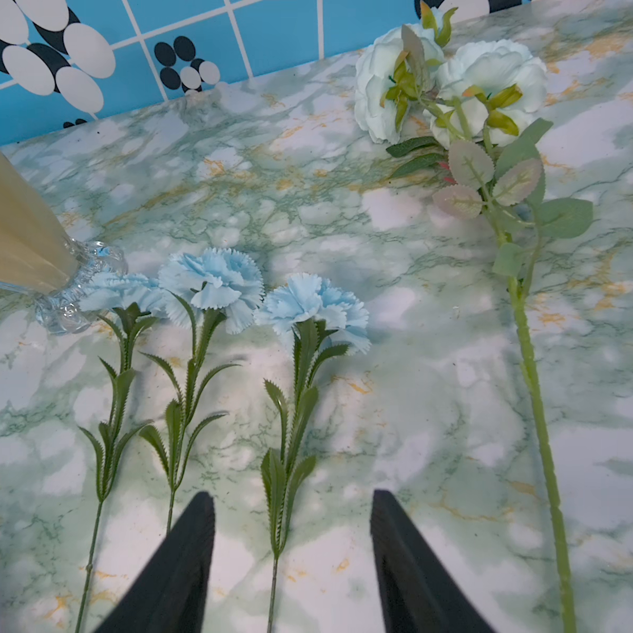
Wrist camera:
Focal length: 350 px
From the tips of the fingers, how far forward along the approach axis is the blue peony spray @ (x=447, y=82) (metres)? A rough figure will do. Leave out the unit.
0.24

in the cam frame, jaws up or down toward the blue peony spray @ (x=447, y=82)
up

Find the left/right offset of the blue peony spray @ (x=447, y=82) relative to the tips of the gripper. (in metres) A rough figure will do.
0.12 to the right

